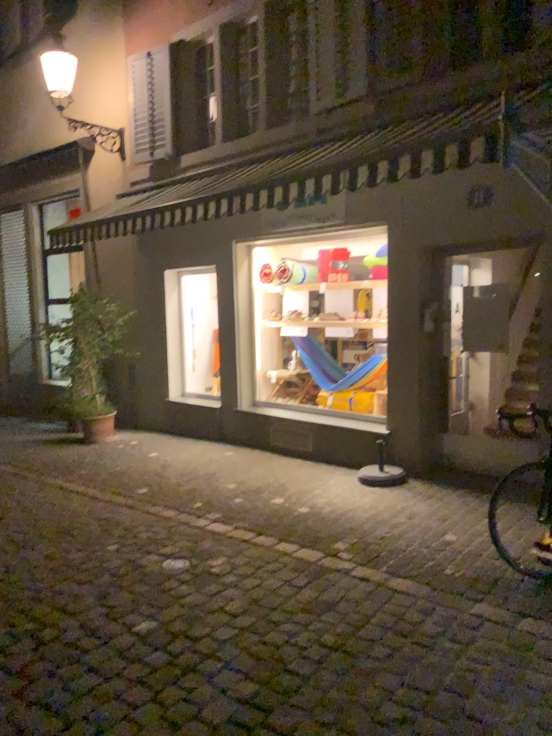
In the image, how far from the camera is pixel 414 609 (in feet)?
10.9

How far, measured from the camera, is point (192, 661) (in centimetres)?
288

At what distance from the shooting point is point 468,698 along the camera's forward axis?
256 cm

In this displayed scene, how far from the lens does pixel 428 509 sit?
4766mm

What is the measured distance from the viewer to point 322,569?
3848mm

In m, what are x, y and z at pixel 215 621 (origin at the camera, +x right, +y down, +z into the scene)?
(-0.31, 1.39, 3.25)

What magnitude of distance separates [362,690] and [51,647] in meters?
1.53

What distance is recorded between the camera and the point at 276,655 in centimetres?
291

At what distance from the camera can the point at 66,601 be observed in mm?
3518

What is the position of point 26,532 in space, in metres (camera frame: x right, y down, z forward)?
(-1.88, 1.30, 4.62)

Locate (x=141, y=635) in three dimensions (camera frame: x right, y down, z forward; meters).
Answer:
(-0.68, 1.41, 3.12)

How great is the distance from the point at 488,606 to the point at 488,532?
0.45m

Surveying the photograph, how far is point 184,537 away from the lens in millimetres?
4477

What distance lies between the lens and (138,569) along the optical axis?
3.94 metres
